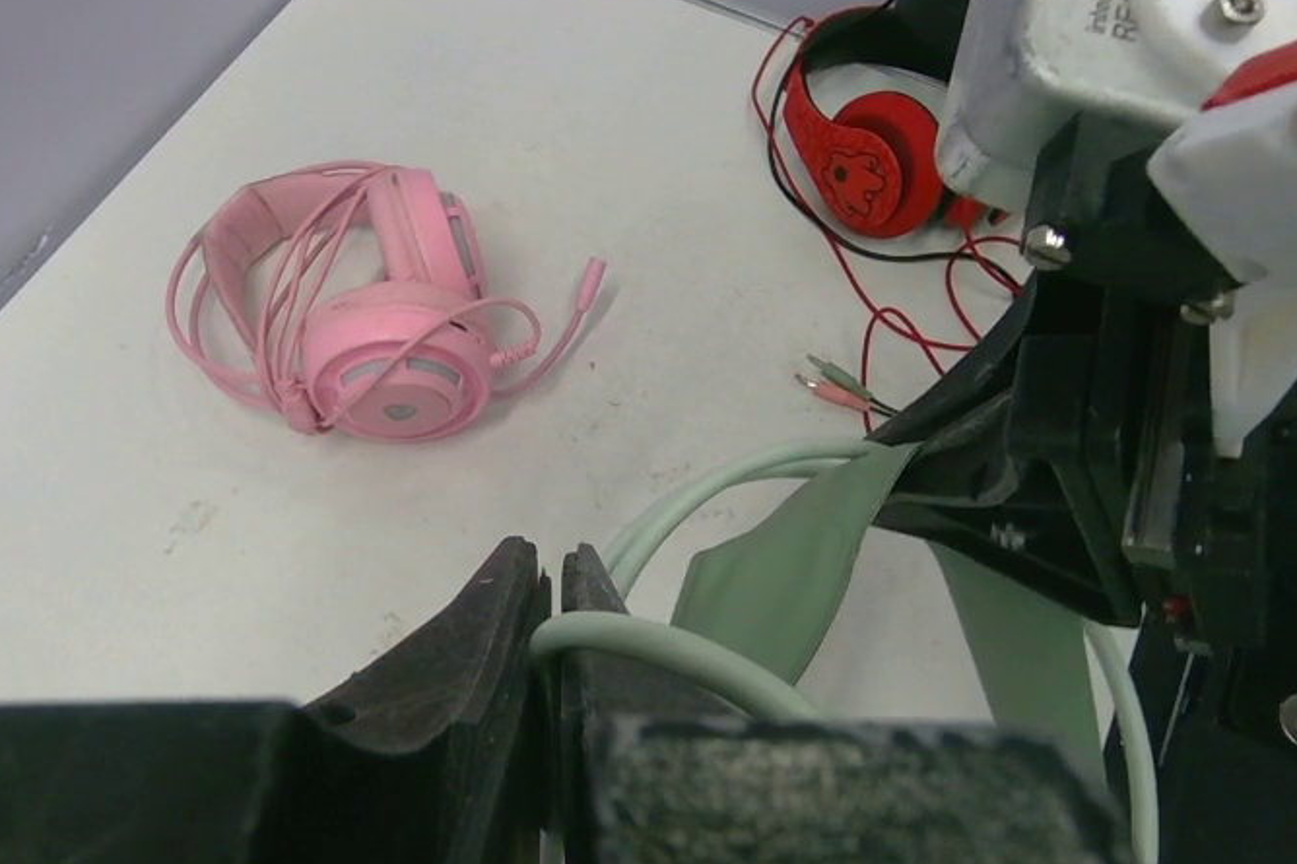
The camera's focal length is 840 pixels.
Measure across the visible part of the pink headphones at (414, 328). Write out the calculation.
Real span ≈ 22.0 cm
Edges: (209, 222), (528, 387)
Span in the image = √((528 − 209)² + (387 − 222)²) = 359 px
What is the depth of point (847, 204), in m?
0.51
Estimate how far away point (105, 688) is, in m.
0.45
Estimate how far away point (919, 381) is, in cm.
50.9
